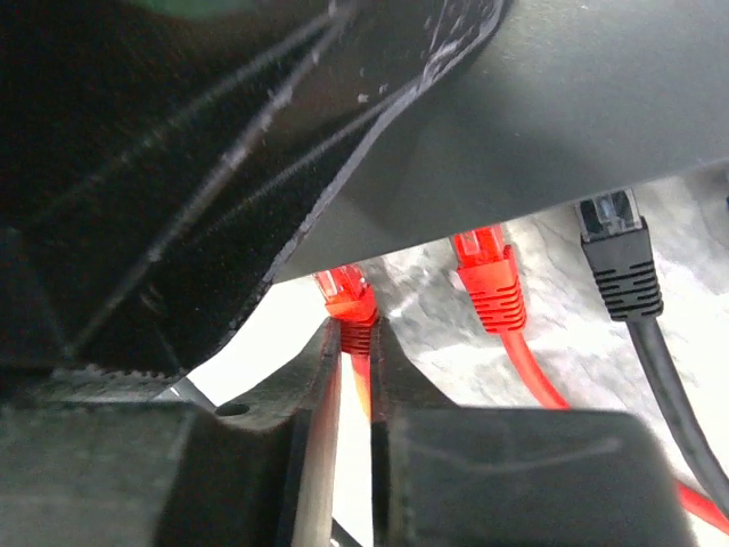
What is the Euclidean distance between the box at (570,114) and the red plug at (347,298)?
[A] 81 mm
[B] 46 mm
A
Camera distance of the red plug at (347,298)?
[A] 140 mm
[B] 79 mm
A
Would you say the spot at (328,145) or the box at (570,114) is farther from the camera?
[A] the box at (570,114)
[B] the spot at (328,145)
A
Calculate the distance from the black plug at (615,246) to the spot at (647,323). In mm, please. Roughly is fine.
23 mm
The black plug at (615,246) closer than the spot at (234,463)?
[A] No
[B] Yes
A
